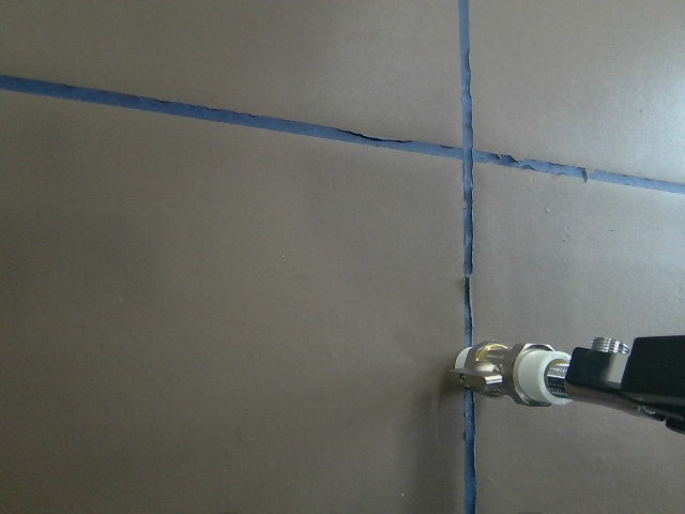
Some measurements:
The point at (311, 305) to the point at (104, 389), how far, in meters? Roughly is fine. Just the number.
0.15
Is distance camera to the point at (446, 183) smaller than 0.92 metres?
Yep
depth of the point at (198, 221)
(Unit: meters) Roughly is fine. Just the number.
0.35
From the camera's viewpoint, is the point at (210, 348) closer in than the point at (338, 106)?
Yep
What depth would a depth sensor at the camera report for the point at (104, 389), in meters? Roughly is fine. Just the number.
0.32
Find the distance between the point at (311, 305) and the camera. (Unit: meters) Roughly is fine. Just the number.
0.37
